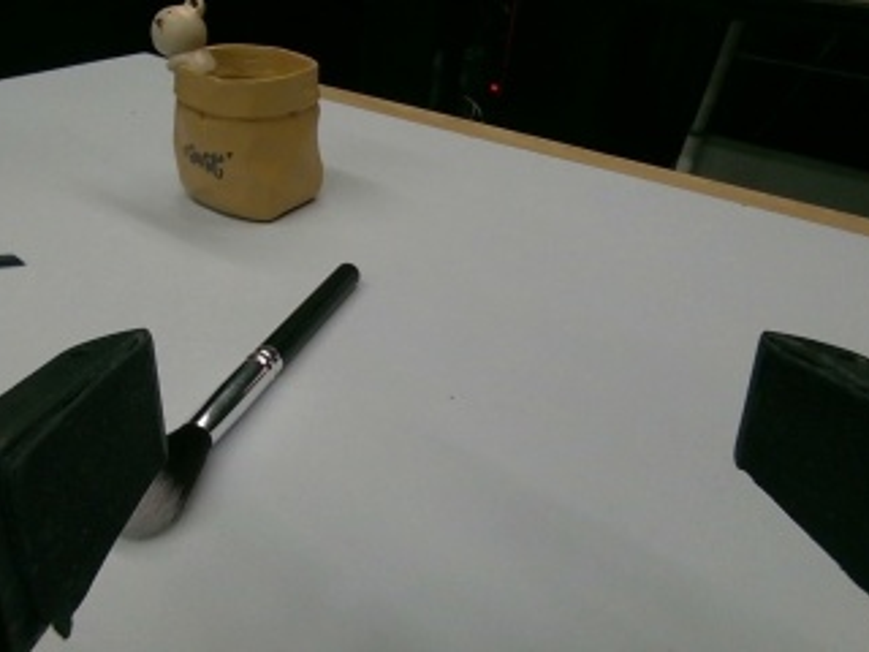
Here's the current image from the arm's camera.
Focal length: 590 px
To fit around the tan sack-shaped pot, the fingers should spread 77 millimeters.
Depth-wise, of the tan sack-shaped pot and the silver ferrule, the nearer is the silver ferrule.
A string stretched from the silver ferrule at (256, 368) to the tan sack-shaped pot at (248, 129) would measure 145 millimeters.
